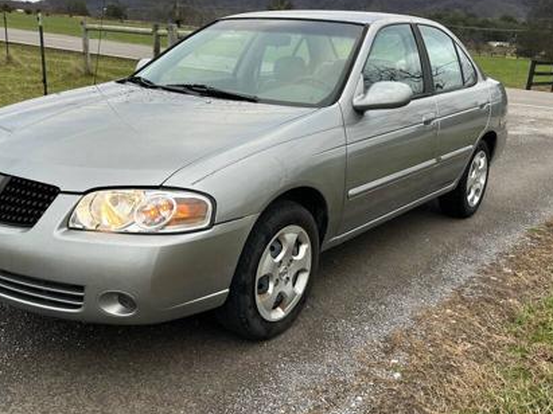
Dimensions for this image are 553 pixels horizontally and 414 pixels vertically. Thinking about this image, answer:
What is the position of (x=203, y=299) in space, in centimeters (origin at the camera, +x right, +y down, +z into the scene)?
(-31, 39, 271)

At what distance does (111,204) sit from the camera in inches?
99.3

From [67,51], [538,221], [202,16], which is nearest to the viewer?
[538,221]

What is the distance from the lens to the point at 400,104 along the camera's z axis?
3481 millimetres

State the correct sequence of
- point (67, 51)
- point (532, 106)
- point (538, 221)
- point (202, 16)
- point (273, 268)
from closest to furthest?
1. point (273, 268)
2. point (538, 221)
3. point (532, 106)
4. point (67, 51)
5. point (202, 16)

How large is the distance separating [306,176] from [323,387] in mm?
985

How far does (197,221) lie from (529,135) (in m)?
9.28

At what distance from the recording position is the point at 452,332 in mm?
3379

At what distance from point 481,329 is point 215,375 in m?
1.46

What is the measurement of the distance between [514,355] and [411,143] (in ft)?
4.83

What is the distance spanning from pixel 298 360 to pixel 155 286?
91cm

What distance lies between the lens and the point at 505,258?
453 centimetres

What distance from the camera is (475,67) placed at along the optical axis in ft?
17.4

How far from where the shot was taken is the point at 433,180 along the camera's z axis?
4.55 metres

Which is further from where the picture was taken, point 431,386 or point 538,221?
point 538,221

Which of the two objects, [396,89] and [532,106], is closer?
[396,89]

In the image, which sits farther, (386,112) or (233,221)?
(386,112)

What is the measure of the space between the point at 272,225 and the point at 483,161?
3.19 m

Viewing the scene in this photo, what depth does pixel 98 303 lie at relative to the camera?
2.50 meters

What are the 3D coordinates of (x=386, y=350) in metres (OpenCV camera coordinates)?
(0.55, 0.71, 3.19)

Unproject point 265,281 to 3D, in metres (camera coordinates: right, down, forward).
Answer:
(-0.05, 0.36, 3.05)

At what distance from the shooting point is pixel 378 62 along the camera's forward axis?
12.7 ft

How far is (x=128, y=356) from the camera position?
117 inches
